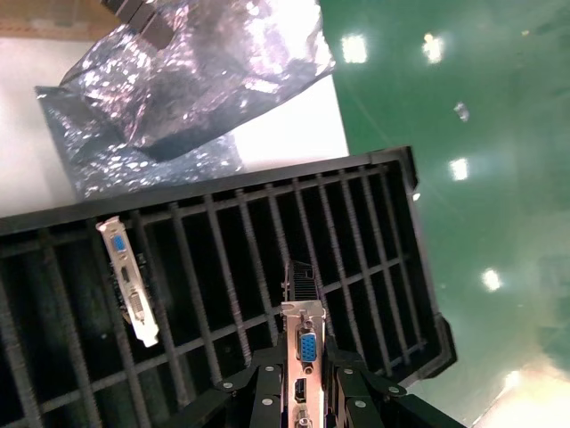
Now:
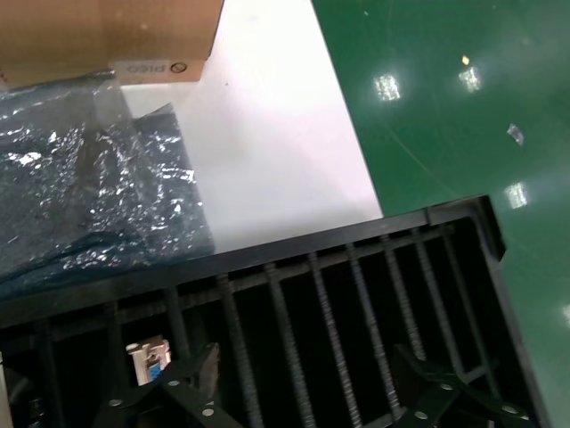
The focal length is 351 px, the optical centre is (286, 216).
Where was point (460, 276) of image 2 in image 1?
[388, 200]
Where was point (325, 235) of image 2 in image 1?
[305, 166]
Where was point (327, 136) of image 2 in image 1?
[299, 95]
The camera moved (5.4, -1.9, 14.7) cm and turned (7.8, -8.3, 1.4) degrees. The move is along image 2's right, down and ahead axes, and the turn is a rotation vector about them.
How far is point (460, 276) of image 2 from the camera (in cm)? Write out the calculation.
In image 1: (388, 200)
Lens distortion: small
Corrected for the turn = (388, 200) rotated by (-7.8, 8.3, -1.4) degrees = (447, 245)
Parallax in y = 245 - 276 = -31 px
Pixels from centre = 245 - 216 = 29 px
Depth = (focal length · move down - pixels from centre · move ahead) / parallax = (351 · (-1.9) - 29 · 14.7) / (-31) = (-666.9 - 426.3) / (-31) = -1093.2 / (-31) = 35.3 cm
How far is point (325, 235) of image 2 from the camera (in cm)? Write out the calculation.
In image 1: (305, 166)
Lens distortion: small
Corrected for the turn = (305, 166) rotated by (-7.8, 8.3, -1.4) degrees = (356, 213)
Parallax in x = 356 - 325 = 31 px
Pixels from centre = 356 - 286 = 70 px
Depth = (focal length · move right - pixels from centre · move ahead) / parallax = (351 · 5.4 - 70 · 14.7) / 31 = (1895.4 - 1029) / 31 = 866.4 / 31 = 27.9 cm
